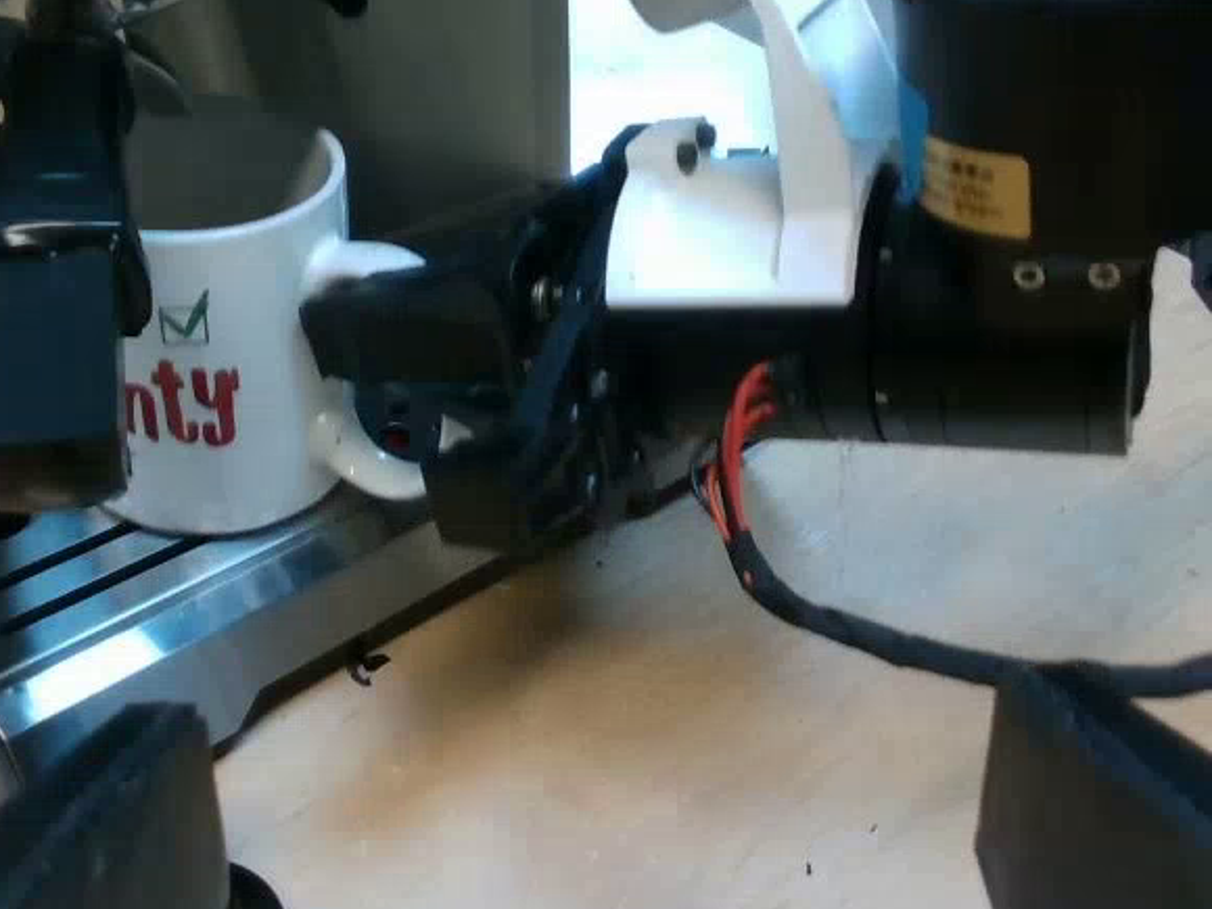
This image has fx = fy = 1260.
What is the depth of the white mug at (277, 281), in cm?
33.7
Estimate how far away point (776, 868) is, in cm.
35.8
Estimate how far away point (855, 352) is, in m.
0.25
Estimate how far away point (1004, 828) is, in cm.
11.6
